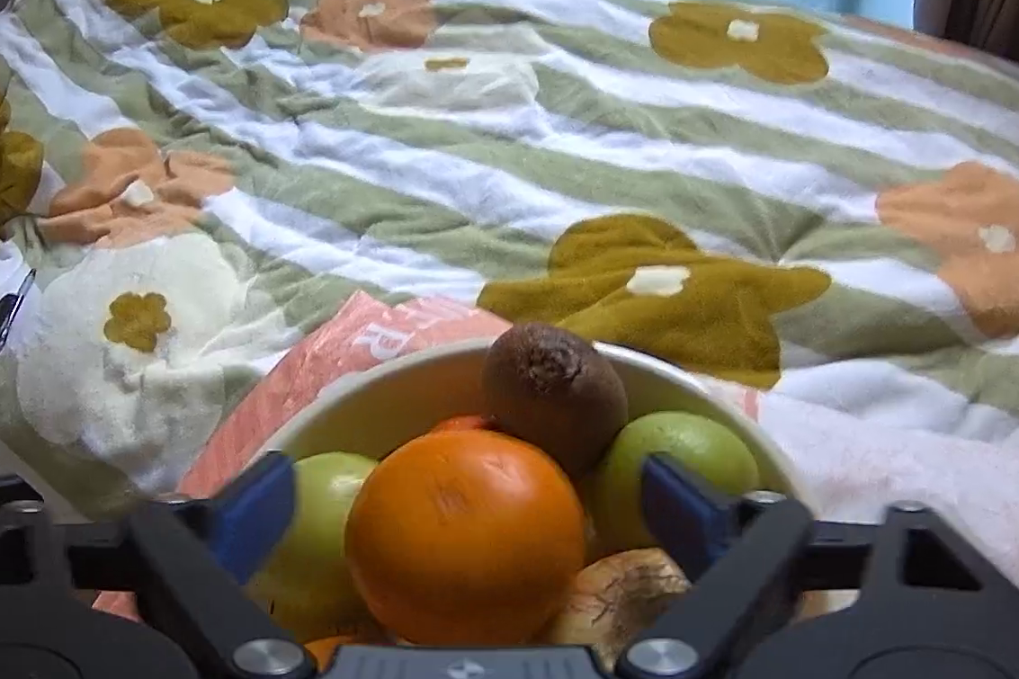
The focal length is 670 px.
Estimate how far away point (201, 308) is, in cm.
61.3
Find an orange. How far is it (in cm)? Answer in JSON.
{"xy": [466, 528], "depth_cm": 12.9}
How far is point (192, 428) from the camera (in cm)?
51.6
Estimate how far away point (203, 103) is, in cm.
88.1
